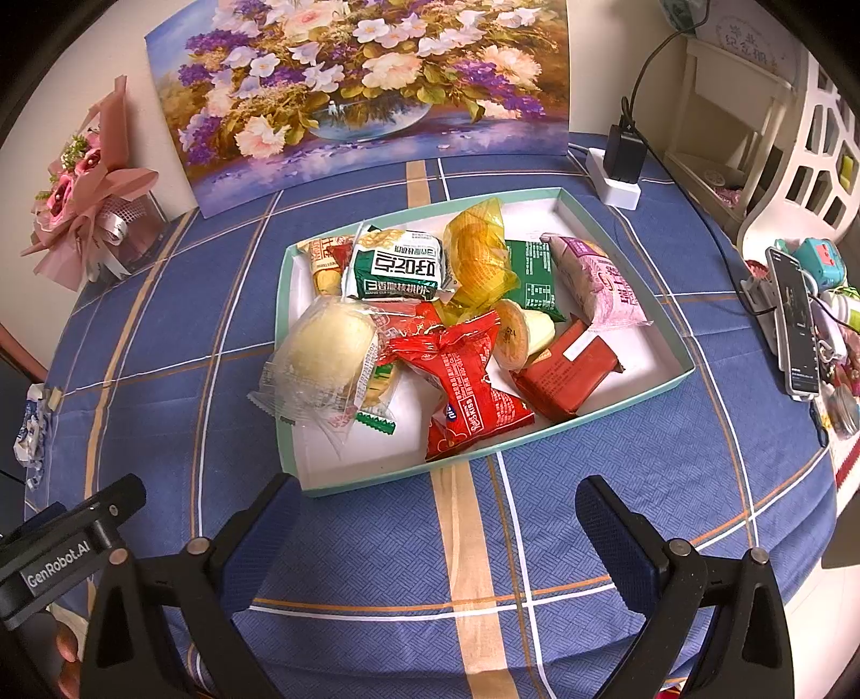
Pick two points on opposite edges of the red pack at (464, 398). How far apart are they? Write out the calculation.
Real size ≈ 7.1 cm
Edge pixels: (440, 330), (479, 440)
Size in pixels = √((479 - 440)² + (440 - 330)²) = 117 px
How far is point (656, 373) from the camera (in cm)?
21.7
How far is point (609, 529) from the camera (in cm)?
8.0
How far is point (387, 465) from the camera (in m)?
0.21
